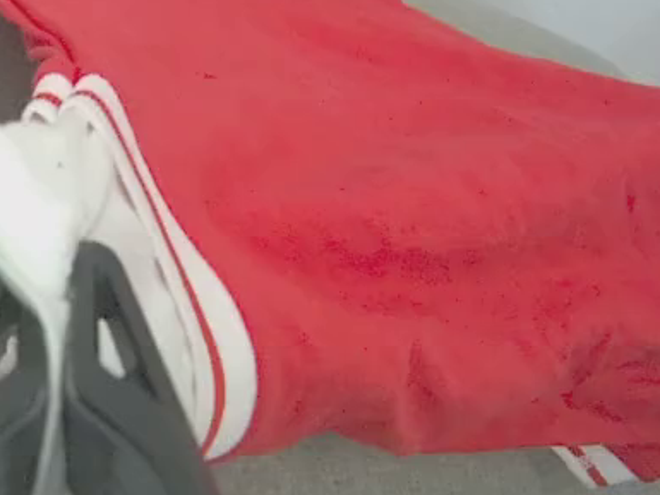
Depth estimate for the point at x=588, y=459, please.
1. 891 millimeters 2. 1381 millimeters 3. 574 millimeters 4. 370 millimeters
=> 4.
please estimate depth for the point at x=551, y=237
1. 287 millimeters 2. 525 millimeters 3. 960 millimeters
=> 1.
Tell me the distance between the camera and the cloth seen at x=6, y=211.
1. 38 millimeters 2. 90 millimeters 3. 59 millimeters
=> 2.
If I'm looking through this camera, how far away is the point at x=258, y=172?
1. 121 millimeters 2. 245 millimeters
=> 2.
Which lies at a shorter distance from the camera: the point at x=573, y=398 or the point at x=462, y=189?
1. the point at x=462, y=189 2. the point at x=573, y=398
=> 1.
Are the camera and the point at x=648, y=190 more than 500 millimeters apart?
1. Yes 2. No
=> 2.
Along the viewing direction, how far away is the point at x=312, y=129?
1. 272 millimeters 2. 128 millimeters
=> 1.
